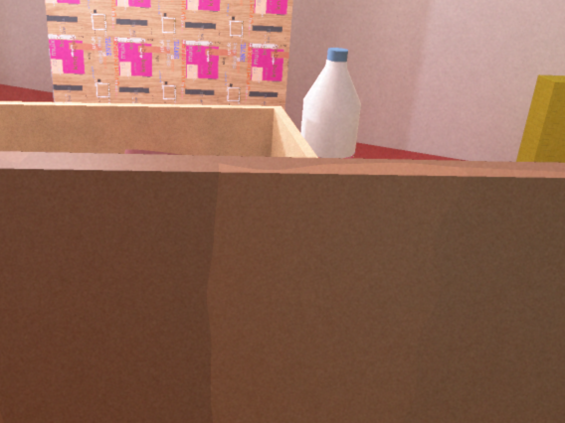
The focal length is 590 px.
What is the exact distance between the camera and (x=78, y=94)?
7.300 feet

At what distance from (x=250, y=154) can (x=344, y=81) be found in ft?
0.597

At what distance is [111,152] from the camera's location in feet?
2.906

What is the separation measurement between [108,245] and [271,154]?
0.698 meters

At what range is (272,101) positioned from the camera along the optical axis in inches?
92.14

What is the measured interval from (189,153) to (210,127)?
52 mm

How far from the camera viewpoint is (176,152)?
0.905m

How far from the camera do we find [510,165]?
27.6 cm

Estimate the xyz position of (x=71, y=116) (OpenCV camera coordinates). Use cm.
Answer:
(-30.7, -13.8, 85.2)

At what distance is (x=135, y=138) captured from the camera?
884 mm

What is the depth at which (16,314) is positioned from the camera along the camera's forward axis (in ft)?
0.843

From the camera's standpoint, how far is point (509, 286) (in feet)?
0.942

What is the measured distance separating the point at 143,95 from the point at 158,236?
2.116 m

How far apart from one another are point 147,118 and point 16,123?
0.608ft

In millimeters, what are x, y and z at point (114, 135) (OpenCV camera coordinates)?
(-250, -113, 876)

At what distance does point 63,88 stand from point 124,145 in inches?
58.74

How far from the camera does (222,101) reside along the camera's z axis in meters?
2.313

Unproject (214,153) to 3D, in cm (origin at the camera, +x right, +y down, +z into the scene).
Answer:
(-10.6, -9.0, 91.8)
